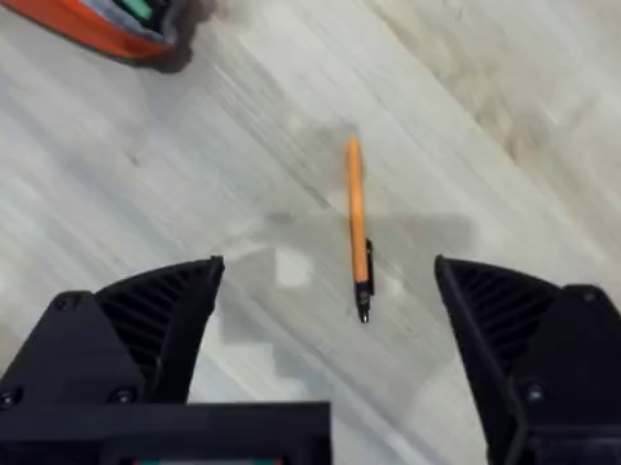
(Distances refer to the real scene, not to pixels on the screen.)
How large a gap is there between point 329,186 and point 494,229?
0.460 feet

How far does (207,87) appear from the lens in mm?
362

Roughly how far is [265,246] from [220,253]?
0.035 m

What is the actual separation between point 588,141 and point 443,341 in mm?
205

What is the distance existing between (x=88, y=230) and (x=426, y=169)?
0.265 m

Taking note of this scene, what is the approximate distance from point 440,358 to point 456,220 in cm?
11.4

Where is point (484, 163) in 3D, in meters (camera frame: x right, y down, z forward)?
(0.141, -0.056, 0.379)

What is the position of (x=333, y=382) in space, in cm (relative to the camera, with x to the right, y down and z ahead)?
(1.8, 12.1, 38.2)

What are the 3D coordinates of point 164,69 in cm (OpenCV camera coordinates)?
(-11.0, -12.4, 35.9)

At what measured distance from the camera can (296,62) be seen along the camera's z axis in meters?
0.365

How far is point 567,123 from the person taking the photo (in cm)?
38.2

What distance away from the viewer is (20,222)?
0.359 metres

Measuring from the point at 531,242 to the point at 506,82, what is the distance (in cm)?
13.2

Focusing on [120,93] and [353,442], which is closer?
[120,93]

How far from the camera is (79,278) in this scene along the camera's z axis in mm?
364

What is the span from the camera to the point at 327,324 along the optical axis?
37.9 cm

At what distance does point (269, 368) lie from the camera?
37.8 cm

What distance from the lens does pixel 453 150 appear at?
37.7cm

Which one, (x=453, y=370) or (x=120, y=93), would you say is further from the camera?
(x=453, y=370)

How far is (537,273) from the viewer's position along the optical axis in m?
0.387
